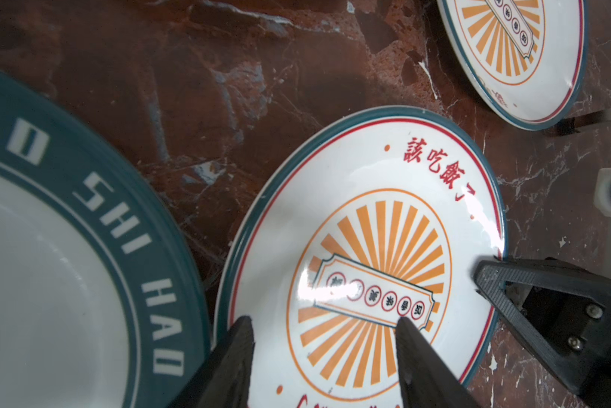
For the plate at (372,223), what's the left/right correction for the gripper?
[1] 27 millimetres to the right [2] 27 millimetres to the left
[1]
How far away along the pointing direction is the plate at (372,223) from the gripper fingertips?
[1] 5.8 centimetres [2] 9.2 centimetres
[1]
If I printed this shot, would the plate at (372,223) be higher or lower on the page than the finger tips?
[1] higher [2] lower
[1]
